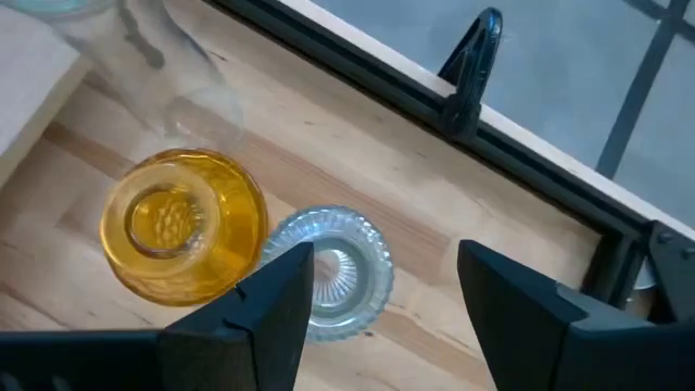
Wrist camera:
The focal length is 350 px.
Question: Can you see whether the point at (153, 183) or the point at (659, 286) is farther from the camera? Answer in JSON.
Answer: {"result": "point at (659, 286)"}

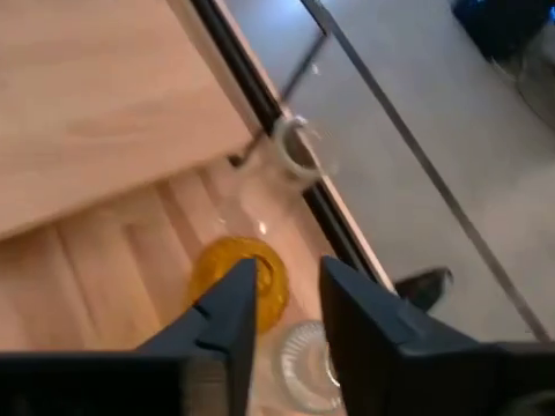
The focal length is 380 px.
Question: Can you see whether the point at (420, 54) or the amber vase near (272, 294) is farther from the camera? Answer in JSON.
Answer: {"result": "point at (420, 54)"}

